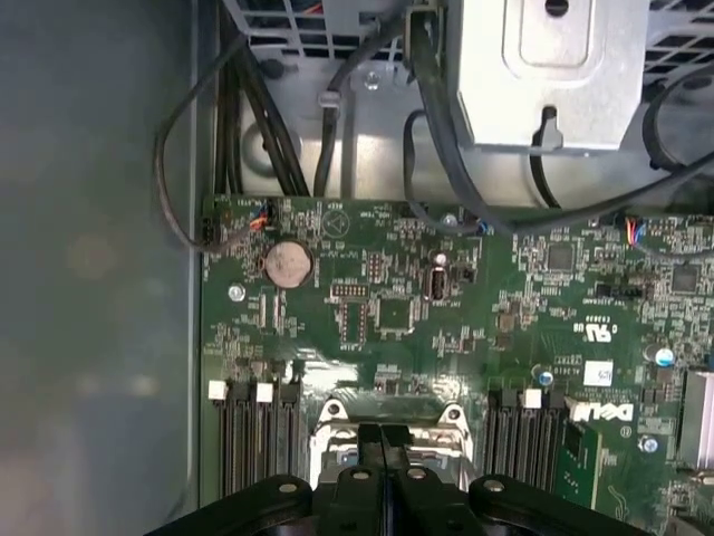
[request] Quick one: the grey metal cage @ (x=547, y=67) or point (x=357, y=233), which is farther out from the camera?
[reply] Point (x=357, y=233)
[request] So how far away from us is point (x=536, y=365) in this picture, in cm? No need to be exact.
[reply] 21 cm
[request] camera to point (x=462, y=132) distance pls
Give it in cm. No need to be exact.
[reply] 12 cm
[request] Depth comparison between point (x=277, y=31) and point (x=202, y=289): which is farther?
[reply] Point (x=202, y=289)
[request] Relative to the camera, is point (x=163, y=447) farther off than point (x=233, y=261)?
[reply] No
